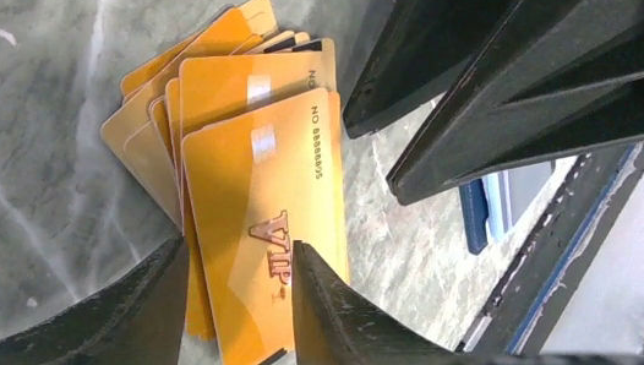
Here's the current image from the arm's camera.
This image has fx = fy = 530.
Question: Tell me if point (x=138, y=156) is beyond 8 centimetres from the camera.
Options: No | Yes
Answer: Yes

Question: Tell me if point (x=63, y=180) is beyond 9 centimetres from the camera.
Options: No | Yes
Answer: Yes

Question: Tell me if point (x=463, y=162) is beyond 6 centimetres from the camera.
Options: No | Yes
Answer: Yes

